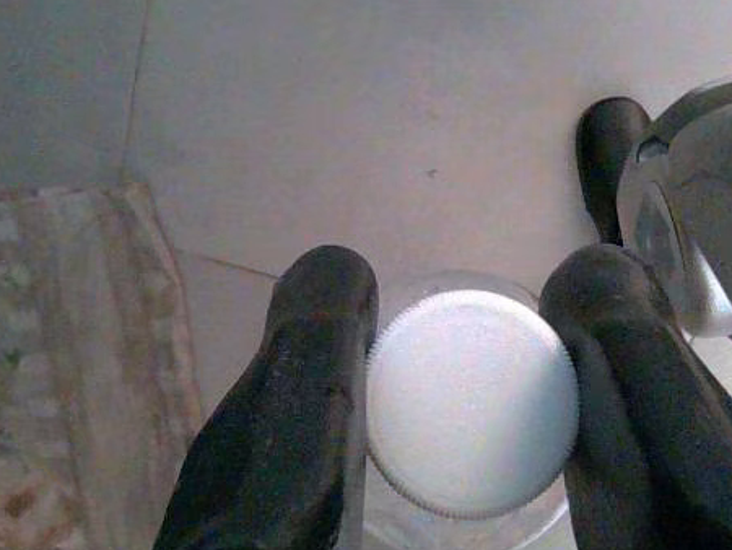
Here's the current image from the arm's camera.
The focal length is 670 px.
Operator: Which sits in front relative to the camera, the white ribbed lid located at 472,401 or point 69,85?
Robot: The white ribbed lid located at 472,401.
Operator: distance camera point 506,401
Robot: 8 cm.
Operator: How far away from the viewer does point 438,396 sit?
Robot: 8 cm.
